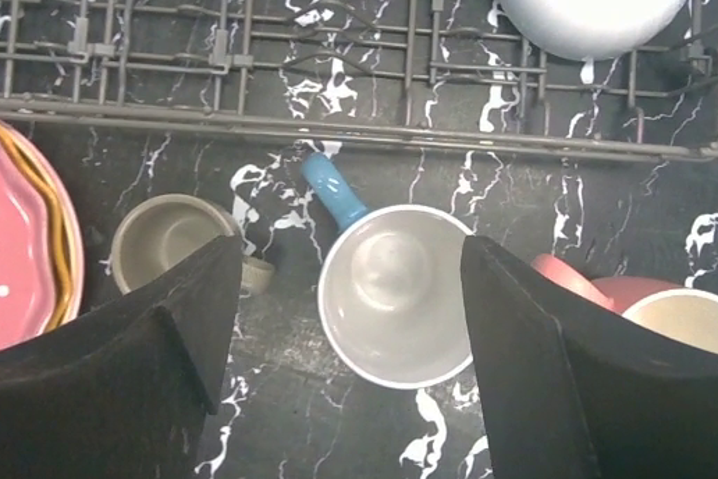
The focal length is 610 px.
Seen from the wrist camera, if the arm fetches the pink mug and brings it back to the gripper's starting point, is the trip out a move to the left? no
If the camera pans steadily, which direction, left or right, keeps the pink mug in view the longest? right
